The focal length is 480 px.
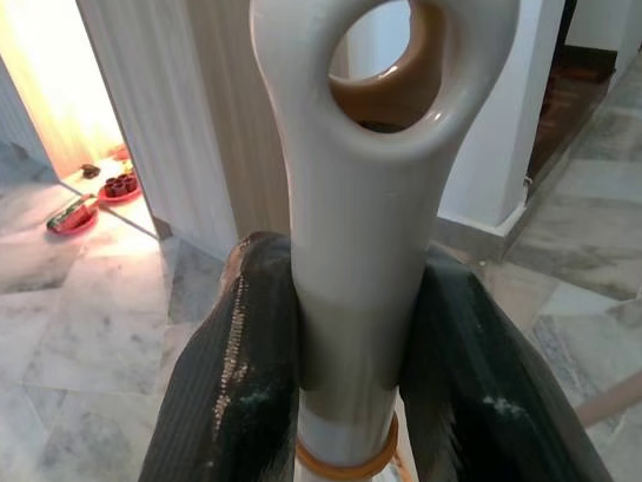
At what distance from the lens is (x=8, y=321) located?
116.3 cm

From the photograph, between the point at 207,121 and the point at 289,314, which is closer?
the point at 289,314

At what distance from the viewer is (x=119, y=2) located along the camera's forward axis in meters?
0.89

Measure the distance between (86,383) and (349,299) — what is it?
1091mm

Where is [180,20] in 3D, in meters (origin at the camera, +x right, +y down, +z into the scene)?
(-0.238, -0.375, 0.800)

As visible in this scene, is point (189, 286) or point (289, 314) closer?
point (289, 314)

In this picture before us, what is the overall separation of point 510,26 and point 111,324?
47.45 inches

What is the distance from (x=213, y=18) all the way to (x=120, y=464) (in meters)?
0.81

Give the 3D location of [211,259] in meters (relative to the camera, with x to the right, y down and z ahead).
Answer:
(-0.291, 0.049, 1.280)

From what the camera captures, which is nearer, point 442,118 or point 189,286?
point 442,118

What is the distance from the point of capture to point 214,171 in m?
0.98

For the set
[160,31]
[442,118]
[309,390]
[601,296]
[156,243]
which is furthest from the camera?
[156,243]

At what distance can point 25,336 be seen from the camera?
1.12 meters

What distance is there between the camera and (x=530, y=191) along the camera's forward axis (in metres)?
1.21

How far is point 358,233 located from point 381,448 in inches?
2.35

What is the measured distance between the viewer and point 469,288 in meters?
0.07

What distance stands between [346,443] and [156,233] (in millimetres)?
1382

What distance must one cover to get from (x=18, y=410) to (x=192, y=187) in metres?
0.57

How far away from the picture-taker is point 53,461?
0.88 metres

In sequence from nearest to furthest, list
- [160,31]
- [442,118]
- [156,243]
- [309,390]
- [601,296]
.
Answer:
[442,118] < [309,390] < [160,31] < [601,296] < [156,243]

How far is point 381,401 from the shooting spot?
8.9 cm

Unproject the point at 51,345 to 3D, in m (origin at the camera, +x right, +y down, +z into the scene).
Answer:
(-0.613, 0.238, 1.089)

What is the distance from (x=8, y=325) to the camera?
115.2cm
